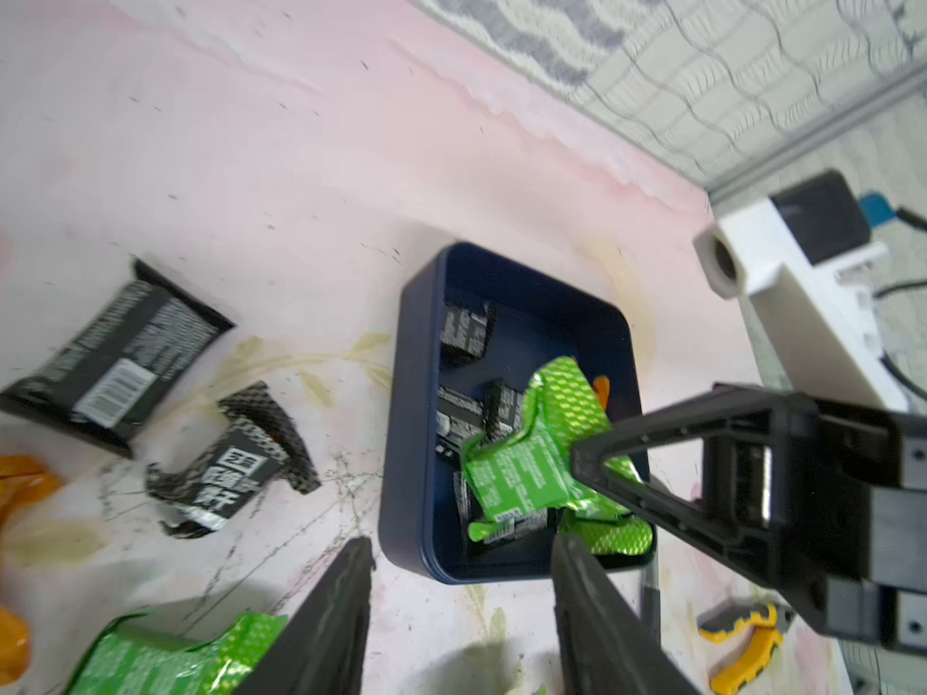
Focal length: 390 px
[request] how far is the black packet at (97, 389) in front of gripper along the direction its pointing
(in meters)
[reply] 0.080 m.
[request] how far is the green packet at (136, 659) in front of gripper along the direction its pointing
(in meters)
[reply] 0.019 m.
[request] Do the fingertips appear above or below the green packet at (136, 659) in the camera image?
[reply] Above.
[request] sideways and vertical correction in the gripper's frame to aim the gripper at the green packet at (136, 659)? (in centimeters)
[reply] Left: 12.6 cm, then down: 8.4 cm.
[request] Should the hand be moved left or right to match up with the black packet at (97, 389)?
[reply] Left.
